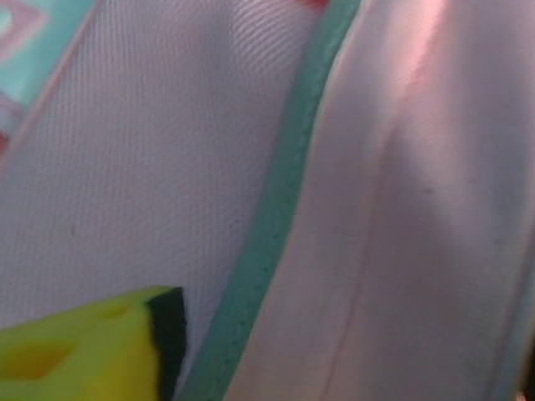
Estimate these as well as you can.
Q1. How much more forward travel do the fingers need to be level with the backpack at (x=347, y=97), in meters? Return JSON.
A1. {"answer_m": 0.041}

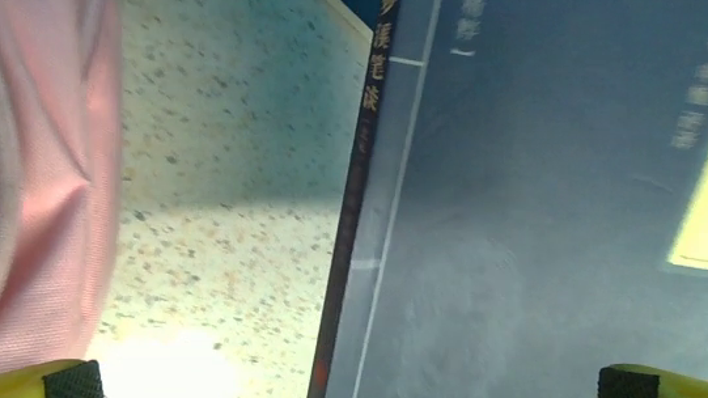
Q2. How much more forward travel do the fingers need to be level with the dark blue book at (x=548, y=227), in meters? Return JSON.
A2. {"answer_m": 0.047}

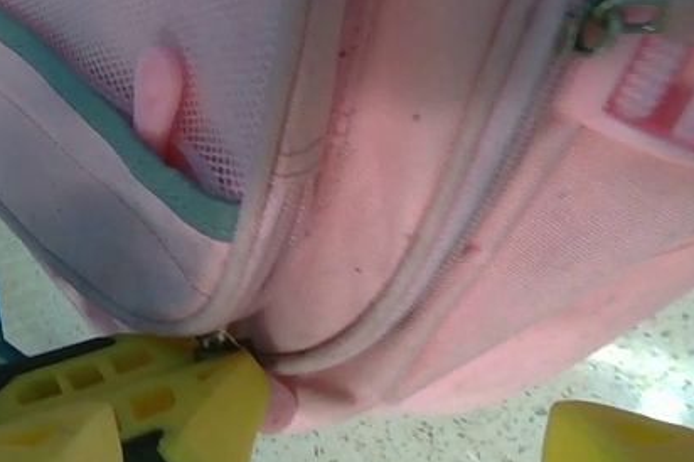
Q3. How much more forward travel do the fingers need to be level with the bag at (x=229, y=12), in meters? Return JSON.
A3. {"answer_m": 0.048}

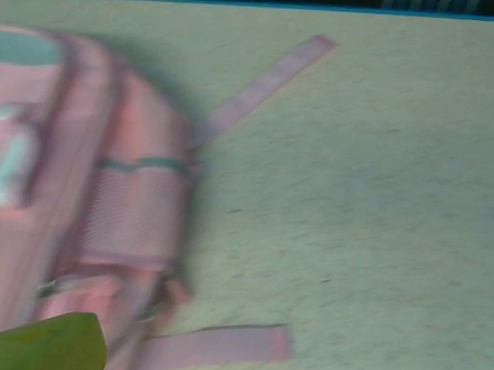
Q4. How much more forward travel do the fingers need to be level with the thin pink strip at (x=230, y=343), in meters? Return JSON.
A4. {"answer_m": 0.176}

